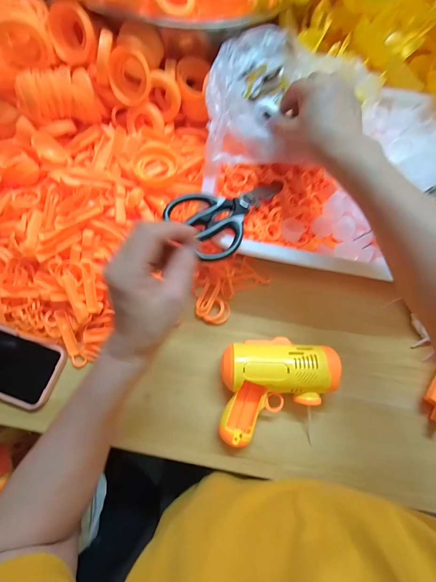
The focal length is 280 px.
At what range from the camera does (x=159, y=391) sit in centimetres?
36.3

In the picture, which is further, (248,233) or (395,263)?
(248,233)

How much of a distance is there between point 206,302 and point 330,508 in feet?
0.832

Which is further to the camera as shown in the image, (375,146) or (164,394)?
(164,394)

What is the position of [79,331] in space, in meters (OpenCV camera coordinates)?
(-0.184, 0.053, 0.365)

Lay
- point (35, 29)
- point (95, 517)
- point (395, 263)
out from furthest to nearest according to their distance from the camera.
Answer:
point (95, 517), point (35, 29), point (395, 263)

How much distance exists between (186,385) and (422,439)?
31.1 centimetres

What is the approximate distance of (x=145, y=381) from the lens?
0.361 meters

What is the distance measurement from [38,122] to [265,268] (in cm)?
36.8

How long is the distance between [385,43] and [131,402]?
589 millimetres

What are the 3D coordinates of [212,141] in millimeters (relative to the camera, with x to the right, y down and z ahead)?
(-6, -174, 320)

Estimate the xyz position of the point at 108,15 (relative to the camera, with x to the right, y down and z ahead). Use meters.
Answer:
(-0.143, -0.359, 0.360)

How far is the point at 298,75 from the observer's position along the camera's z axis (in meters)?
0.351

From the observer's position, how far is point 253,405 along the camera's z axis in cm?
34.8

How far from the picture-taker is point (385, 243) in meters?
0.258

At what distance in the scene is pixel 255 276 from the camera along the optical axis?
0.409 meters

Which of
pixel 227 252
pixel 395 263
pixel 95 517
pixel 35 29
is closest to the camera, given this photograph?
pixel 395 263

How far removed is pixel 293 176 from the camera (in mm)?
373

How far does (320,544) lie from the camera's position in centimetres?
20.6

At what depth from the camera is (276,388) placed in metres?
0.328

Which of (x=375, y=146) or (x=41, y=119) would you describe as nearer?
(x=375, y=146)

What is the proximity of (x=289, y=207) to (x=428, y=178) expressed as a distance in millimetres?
180
